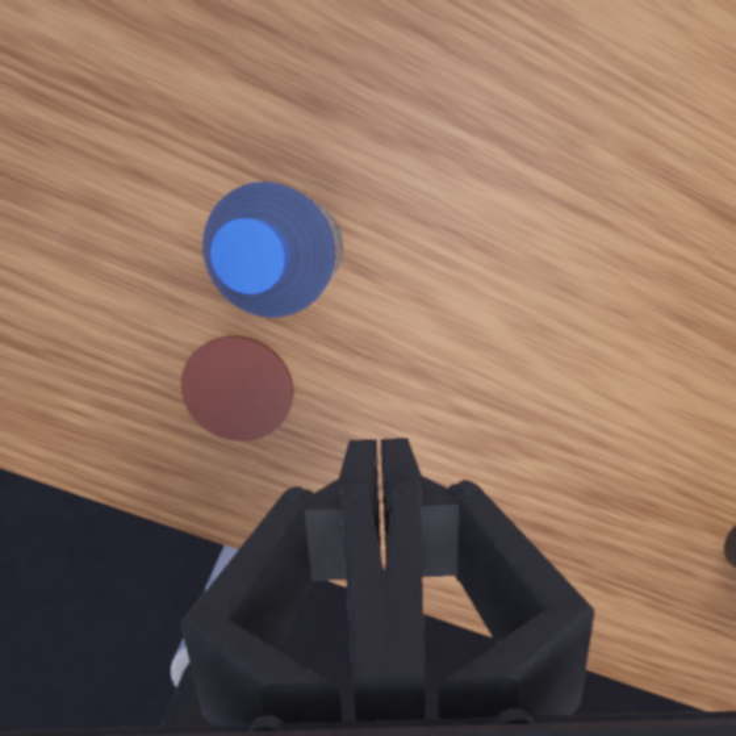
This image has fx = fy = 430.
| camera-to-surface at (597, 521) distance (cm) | 37.5 |
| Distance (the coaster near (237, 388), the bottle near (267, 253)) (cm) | 17.7 |
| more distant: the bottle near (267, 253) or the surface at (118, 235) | surface at (118, 235) |
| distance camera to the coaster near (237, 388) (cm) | 33.1 |
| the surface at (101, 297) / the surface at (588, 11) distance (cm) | 37.2 |
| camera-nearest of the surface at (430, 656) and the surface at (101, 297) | surface at (101, 297) |
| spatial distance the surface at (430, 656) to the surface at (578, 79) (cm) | 84.7 |
